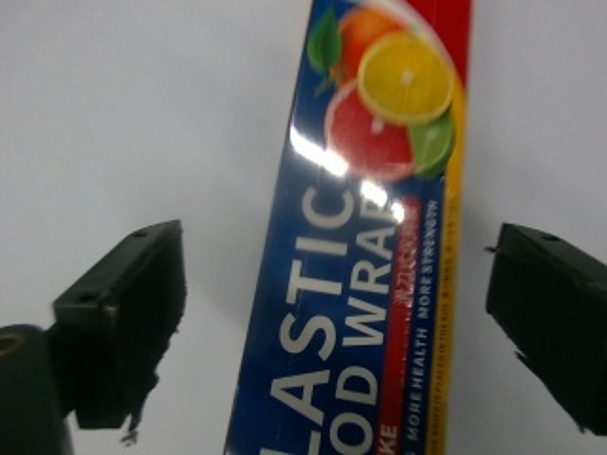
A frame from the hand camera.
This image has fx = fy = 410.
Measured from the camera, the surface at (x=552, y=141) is 18.0 centimeters away.
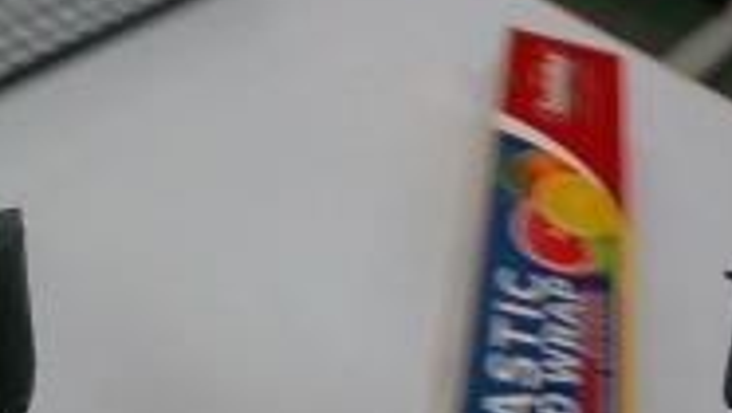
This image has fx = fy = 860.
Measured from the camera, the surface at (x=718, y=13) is 181.1 centimeters away.
